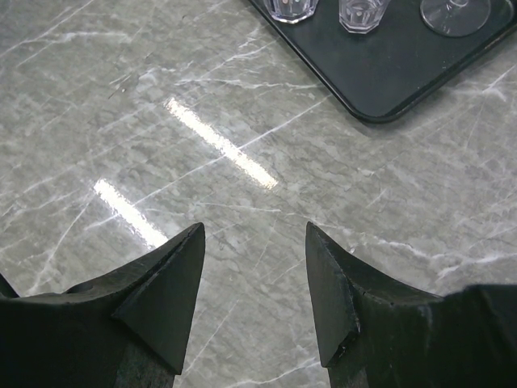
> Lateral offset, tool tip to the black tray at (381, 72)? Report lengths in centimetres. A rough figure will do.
right: 13
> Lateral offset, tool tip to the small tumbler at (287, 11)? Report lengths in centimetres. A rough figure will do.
right: 3
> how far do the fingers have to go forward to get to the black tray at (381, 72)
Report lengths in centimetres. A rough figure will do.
25
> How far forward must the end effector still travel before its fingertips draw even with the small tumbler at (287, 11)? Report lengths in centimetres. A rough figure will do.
32
